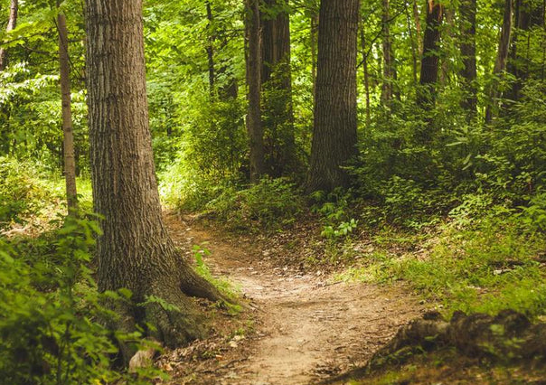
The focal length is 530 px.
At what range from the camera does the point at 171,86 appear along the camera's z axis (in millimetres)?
20499

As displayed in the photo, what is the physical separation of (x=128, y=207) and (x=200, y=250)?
4.93 meters

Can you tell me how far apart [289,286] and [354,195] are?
10.3 feet

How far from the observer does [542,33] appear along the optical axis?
49.9ft

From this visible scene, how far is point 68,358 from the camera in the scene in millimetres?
3361

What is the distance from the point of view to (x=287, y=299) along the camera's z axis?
765 cm

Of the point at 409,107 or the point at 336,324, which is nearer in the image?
the point at 336,324

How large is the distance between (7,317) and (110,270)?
2334mm

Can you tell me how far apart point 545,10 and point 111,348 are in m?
17.7

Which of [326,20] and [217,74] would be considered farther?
[217,74]

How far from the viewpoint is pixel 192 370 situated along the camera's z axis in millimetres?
4955

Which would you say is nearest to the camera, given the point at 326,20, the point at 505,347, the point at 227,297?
the point at 505,347

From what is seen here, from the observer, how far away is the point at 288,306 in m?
7.16

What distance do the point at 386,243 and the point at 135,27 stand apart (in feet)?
17.8

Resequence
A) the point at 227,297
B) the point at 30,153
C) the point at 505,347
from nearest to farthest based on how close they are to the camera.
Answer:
1. the point at 505,347
2. the point at 227,297
3. the point at 30,153

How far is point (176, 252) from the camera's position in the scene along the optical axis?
20.1 feet

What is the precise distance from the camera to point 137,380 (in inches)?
139

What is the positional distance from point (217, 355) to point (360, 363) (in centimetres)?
143

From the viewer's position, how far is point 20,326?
3116 millimetres

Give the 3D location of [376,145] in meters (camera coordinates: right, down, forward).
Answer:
(2.10, -0.97, 10.83)

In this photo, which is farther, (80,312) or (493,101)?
(493,101)

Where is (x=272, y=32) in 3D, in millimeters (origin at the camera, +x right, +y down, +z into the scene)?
(-16, -4427, 14518)

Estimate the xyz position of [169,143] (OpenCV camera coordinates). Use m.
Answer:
(-3.90, -1.86, 19.71)
